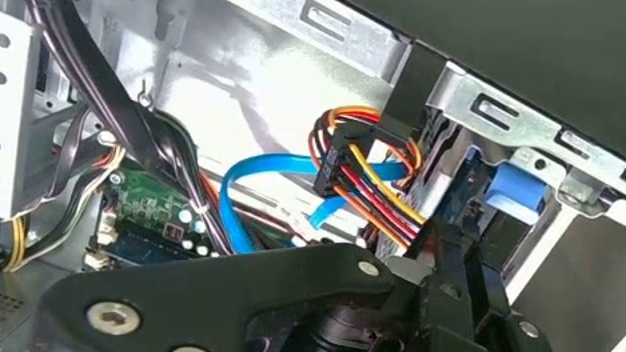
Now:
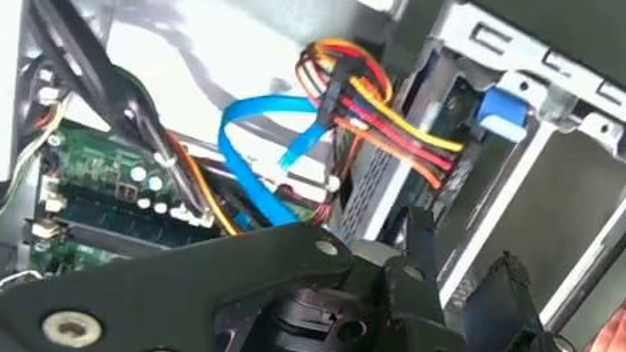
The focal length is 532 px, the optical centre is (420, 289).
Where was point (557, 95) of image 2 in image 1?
[581, 176]
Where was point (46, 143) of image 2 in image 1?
[107, 181]
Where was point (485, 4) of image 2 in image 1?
[486, 76]
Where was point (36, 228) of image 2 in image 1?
[88, 258]
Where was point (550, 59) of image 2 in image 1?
[565, 137]
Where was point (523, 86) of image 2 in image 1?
[540, 163]
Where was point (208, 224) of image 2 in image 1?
hidden
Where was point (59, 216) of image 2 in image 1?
[107, 250]
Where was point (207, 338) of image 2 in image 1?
on the gripper
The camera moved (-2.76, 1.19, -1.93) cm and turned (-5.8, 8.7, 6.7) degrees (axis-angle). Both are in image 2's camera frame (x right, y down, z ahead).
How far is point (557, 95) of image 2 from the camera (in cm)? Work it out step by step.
Match in image 1: (581, 176)
Lens distortion: small
Corrected for the turn = (581, 176) rotated by (5.8, -8.7, -6.7) degrees = (482, 109)
Disparity in x = 482 − 557 = -75 px
Pixels from centre = 482 − 420 = 62 px
Depth = (focal length × move right − pixels from centre × move ahead) ÷ disparity = (532 × (-2.76) − 62 × (-1.93)) ÷ (-75) = (-1468.32 − (-119.66)) ÷ (-75) = -1348.66 ÷ (-75) = 18.0 cm
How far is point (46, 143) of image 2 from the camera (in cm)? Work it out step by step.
Match in image 1: (107, 181)
Lens distortion: too large to triangulate
Estimated depth ≈ 28.3 cm
